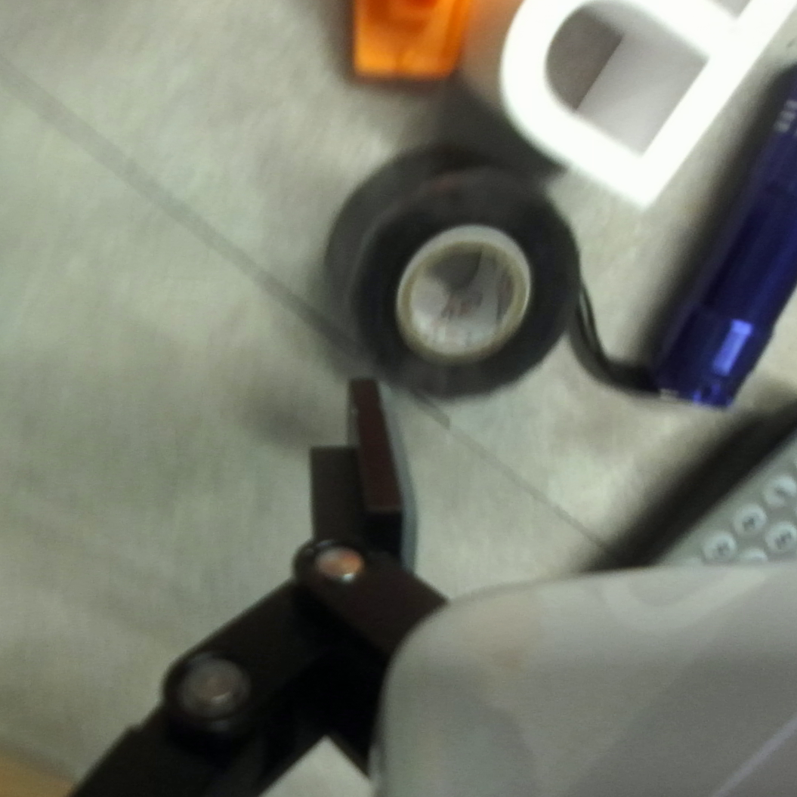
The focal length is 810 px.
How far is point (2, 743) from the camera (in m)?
0.292
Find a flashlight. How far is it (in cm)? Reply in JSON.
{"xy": [782, 231], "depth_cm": 20.3}
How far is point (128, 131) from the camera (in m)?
0.198
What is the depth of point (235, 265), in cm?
21.7
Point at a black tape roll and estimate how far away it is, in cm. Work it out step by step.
Location: (548, 299)
Edges: (369, 349), (575, 245)
Size in the image = sqrt((575 - 369)**2 + (349 - 245)**2) = 231 px
Actual size ~ 5.4 cm
Distance = focal length * actual size / size in the image = 810 * 5.4 / 231 = 18.9 cm
